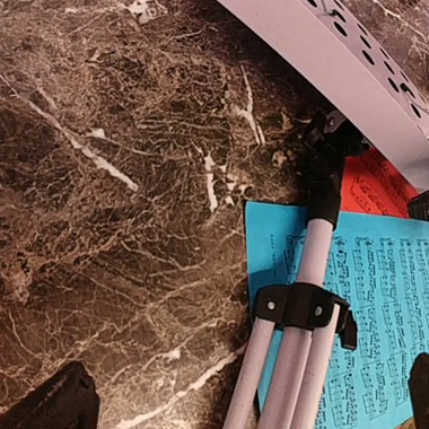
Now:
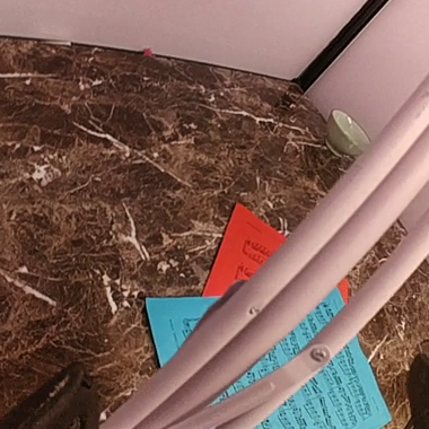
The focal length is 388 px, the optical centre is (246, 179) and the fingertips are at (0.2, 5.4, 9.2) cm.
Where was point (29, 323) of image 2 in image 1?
[96, 212]
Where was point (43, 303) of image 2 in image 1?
[120, 184]
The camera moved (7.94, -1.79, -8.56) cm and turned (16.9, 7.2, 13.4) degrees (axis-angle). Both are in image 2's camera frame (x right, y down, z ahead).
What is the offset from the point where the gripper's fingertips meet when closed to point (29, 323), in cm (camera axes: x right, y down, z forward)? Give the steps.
Match in image 1: (96, 212)
Lens distortion: too large to triangulate
Depth ~ 26.5 cm
Right of the camera ~ -17.5 cm
Down from the camera ~ 11.6 cm
Offset = (right, down, depth) - fingertips = (-17.5, 11.6, 26.5) - (0.2, 5.4, 9.2) = (-17.7, 6.2, 17.3) cm
If I closed now, would that point be between the fingertips? no
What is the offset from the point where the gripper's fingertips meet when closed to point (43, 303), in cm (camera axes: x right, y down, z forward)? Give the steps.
Match in image 1: (120, 184)
Lens distortion: too large to triangulate
Depth ~ 28.3 cm
Right of the camera ~ -17.0 cm
Down from the camera ~ 10.3 cm
Offset = (right, down, depth) - fingertips = (-17.0, 10.3, 28.3) - (0.2, 5.4, 9.2) = (-17.2, 4.9, 19.1) cm
If I closed now, would that point be between the fingertips? no
